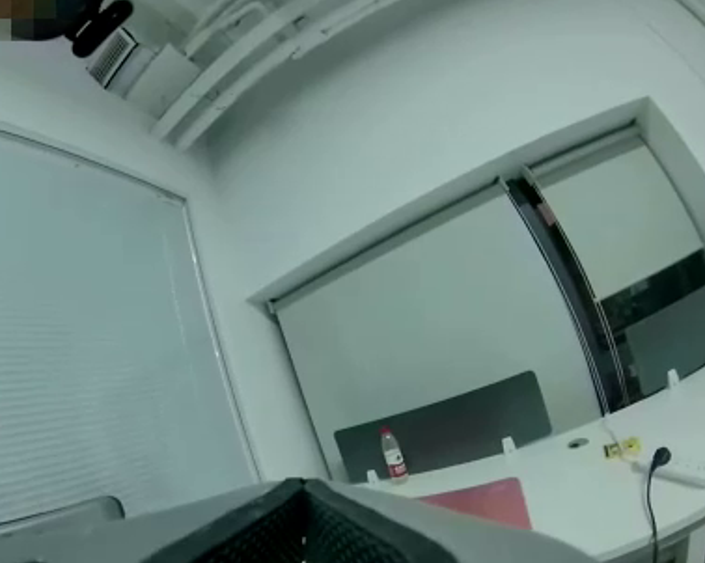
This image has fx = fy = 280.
**Of the point at (489, 343) and the bottle near (394, 455), which one is farther from the camera?
a: the point at (489, 343)
b: the bottle near (394, 455)**
a

**How distant is the bottle near (394, 455) from the point at (504, 172)?
a: 1.27 metres
b: 2.01 metres**
a

**How far does the point at (556, 288) sit from the point at (379, 355)?
a: 1.71 metres
b: 0.82 metres**
b

**Distance, the point at (441, 213) to the point at (299, 155)?
a: 0.79 metres
b: 0.48 metres**
a

**Distance of the point at (441, 213) from the lens?
a: 2.49 metres
b: 8.82 metres
c: 4.68 metres
d: 1.32 metres**
d

**Camera-to-point at (299, 155) range?
a: 1.50 metres
b: 0.83 metres
c: 4.91 metres
d: 2.71 metres**
a

**How far are the point at (489, 343) and the point at (334, 284) from each other?
a: 4.68 metres
b: 0.77 metres
c: 1.41 metres
d: 2.57 metres**
b

**How far does the camera sit from the point at (379, 355)?
a: 2.32 metres
b: 1.31 metres**
b

